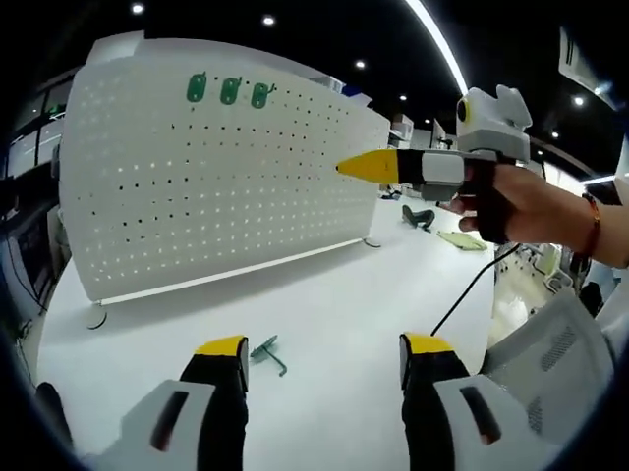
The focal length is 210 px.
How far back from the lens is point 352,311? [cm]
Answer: The depth is 32.0 cm.
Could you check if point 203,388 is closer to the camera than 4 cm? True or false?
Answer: false
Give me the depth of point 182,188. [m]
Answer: Somewhere near 0.243 m.
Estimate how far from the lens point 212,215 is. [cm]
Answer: The camera is 29.3 cm from point 212,215.
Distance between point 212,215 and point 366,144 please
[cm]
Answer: Approximately 38.7 cm.
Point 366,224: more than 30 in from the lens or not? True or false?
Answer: false
